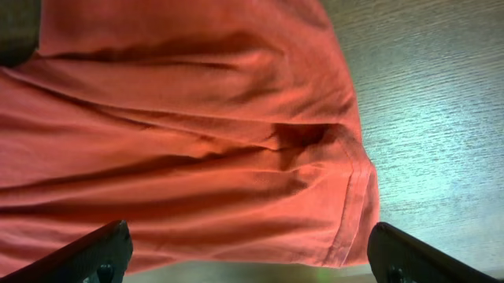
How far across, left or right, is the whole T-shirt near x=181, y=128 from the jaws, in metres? left 0.056
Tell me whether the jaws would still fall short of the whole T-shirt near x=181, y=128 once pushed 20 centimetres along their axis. No
